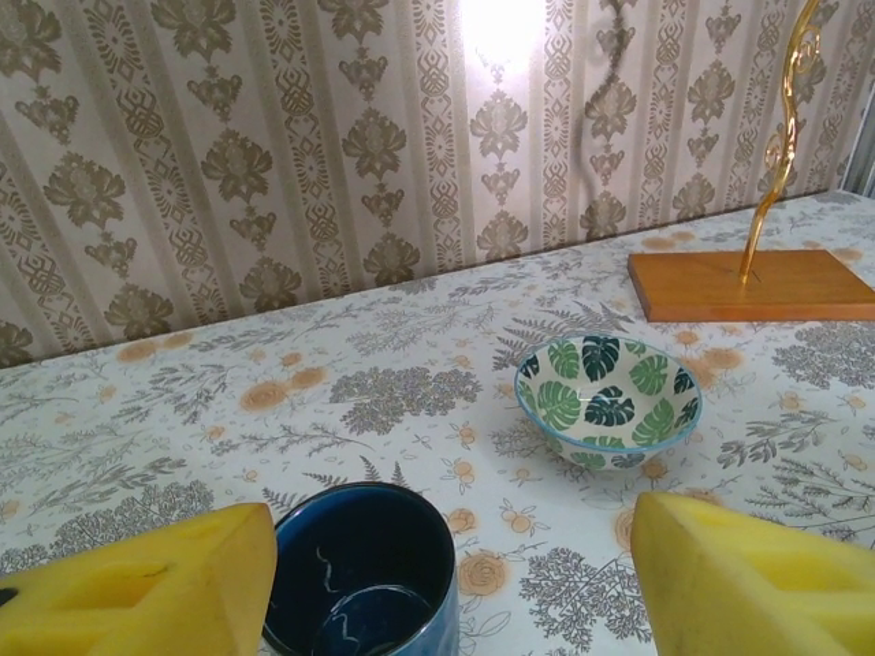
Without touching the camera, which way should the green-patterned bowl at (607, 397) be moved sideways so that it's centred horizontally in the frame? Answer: Left.
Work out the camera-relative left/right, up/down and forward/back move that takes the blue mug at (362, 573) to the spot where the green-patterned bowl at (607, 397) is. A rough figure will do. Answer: Right: 0.17 m, up: 0.08 m, forward: 0.12 m.
